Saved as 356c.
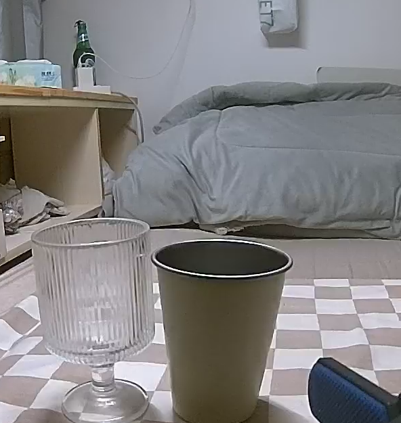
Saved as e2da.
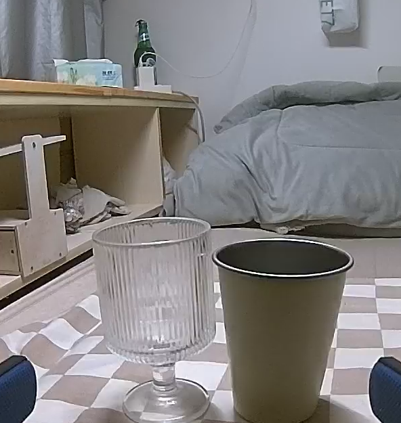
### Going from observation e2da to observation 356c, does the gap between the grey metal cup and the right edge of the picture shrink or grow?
grow

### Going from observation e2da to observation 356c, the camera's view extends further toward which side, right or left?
right

